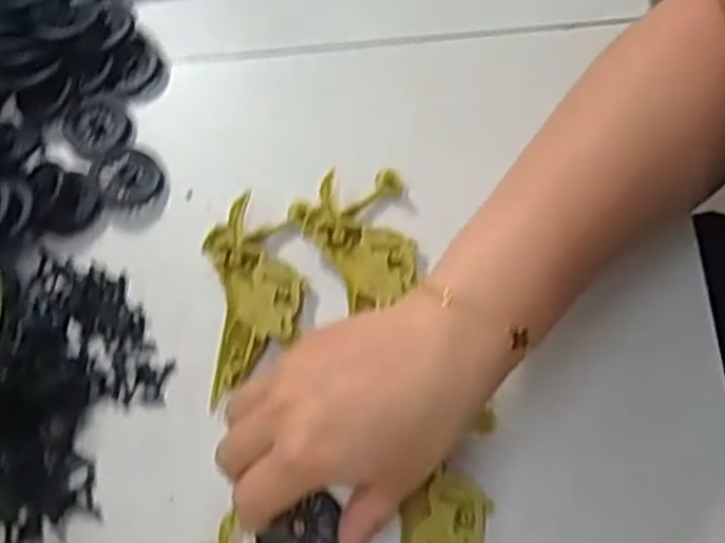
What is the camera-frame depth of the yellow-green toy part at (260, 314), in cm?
40.3
